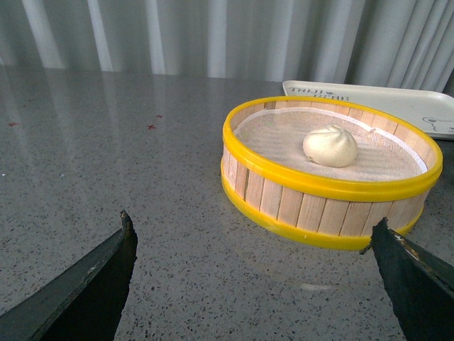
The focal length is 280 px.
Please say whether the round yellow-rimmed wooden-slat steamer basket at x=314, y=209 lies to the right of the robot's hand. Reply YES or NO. YES.
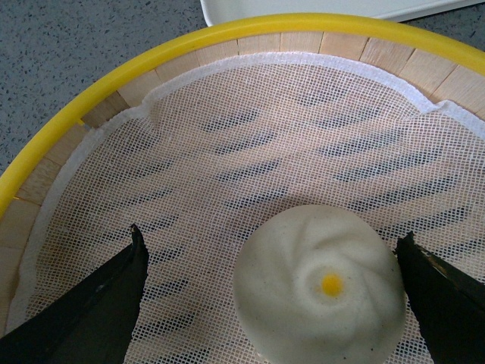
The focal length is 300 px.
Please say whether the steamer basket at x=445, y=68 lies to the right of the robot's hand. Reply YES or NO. YES.
